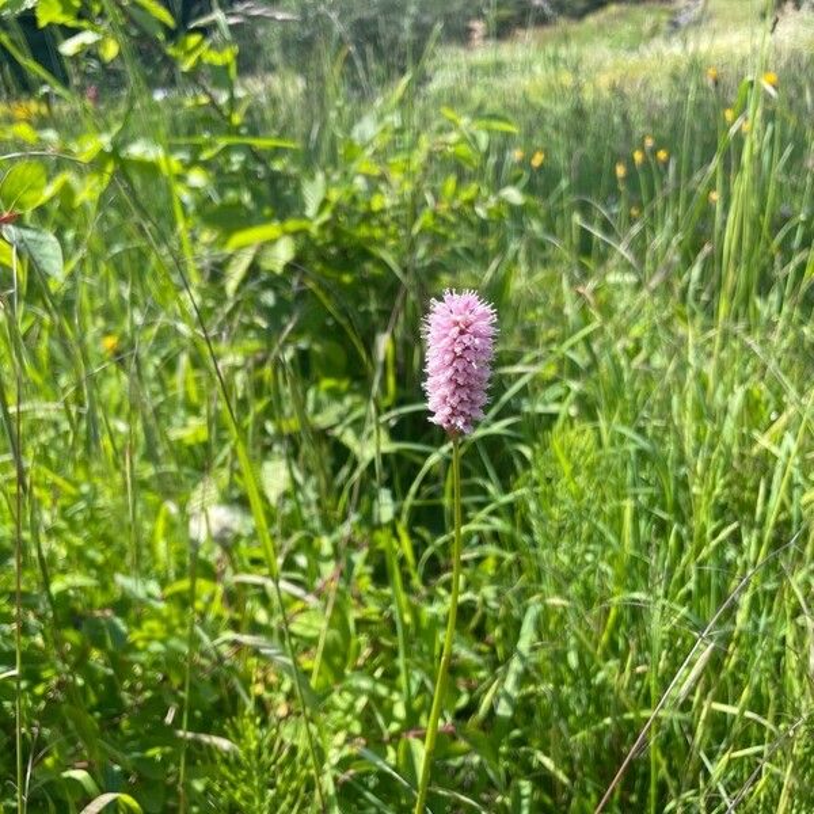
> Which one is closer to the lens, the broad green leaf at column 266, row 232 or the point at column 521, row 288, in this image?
The broad green leaf at column 266, row 232.
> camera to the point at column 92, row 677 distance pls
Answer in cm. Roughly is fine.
Approx. 78 cm.
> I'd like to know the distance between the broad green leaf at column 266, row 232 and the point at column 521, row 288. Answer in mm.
Approx. 293 mm.
